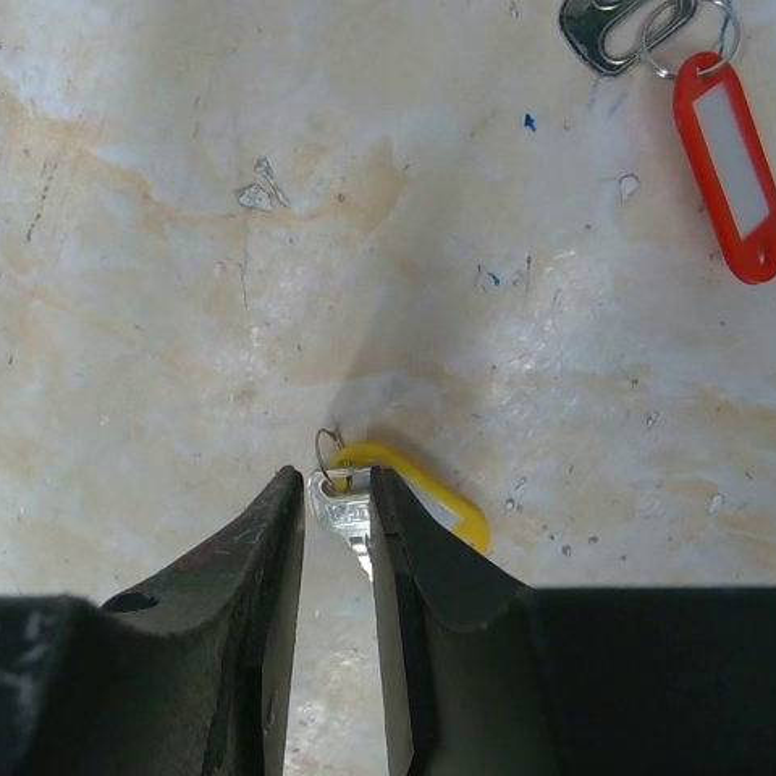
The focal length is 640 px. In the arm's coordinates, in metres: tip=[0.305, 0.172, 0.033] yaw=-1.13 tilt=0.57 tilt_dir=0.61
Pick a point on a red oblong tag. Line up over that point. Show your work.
Red oblong tag: at (708, 104)
Spot straight below the gripper: (348, 447)
Offset right in the image ≈ 0.073 m
Offset up in the image ≈ 0.082 m
Image right, in the arm's axes = (cos(yaw), sin(yaw)) = (cos(-1.13), sin(-1.13)) = (0.427, -0.904)
Image up, in the arm's axes = (-sin(yaw), cos(yaw)) = (0.904, 0.427)
Move = offset right * image right + offset up * image up = 0.073 * (0.427, -0.904) + 0.082 * (0.904, 0.427) = (0.105, -0.031) m
Target = tip + move = (0.305, 0.172) + (0.105, -0.031) = (0.410, 0.141) m
Length of the move = sqrt(0.105^2 + (-0.031)^2) = 0.109 m
Lined up to begin with (within 0.02 m)? 0.109 >= 0.02, so no
